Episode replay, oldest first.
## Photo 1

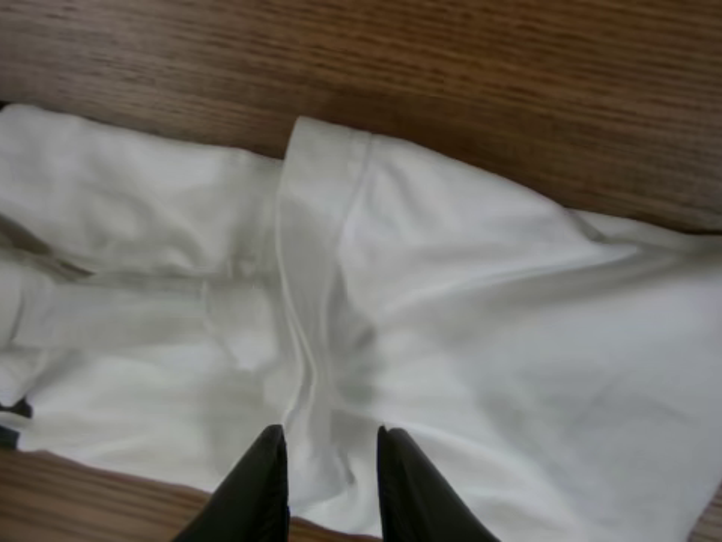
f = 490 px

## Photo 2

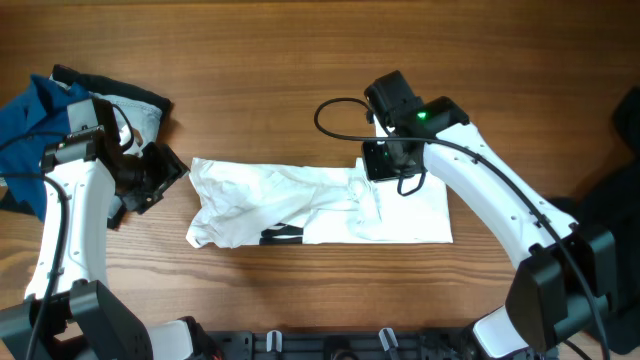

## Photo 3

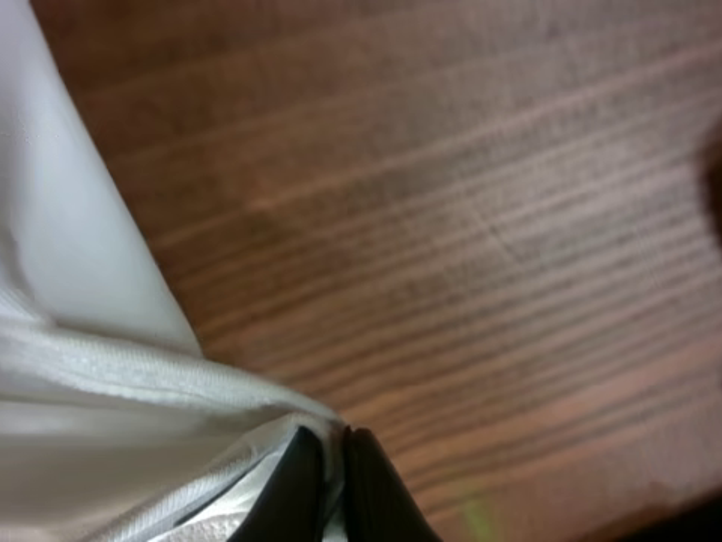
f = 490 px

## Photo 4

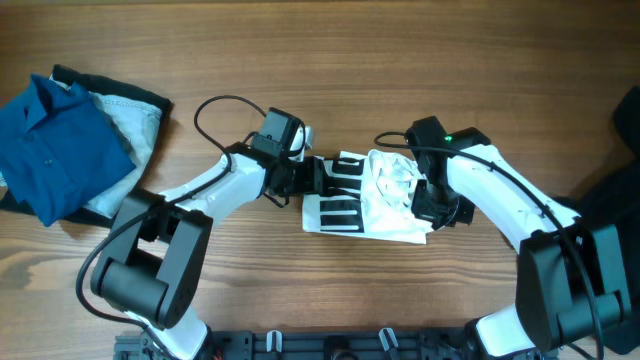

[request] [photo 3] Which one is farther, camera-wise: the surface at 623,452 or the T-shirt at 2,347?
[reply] the surface at 623,452
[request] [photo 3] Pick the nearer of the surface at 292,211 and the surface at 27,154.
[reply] the surface at 27,154
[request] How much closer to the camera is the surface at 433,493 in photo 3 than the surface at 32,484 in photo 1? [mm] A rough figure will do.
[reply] 58 mm
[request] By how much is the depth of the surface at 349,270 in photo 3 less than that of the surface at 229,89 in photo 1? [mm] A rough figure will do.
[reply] 53 mm
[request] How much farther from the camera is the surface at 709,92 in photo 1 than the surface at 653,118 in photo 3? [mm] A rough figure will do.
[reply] 40 mm
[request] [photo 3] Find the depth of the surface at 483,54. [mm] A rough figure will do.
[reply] 107 mm
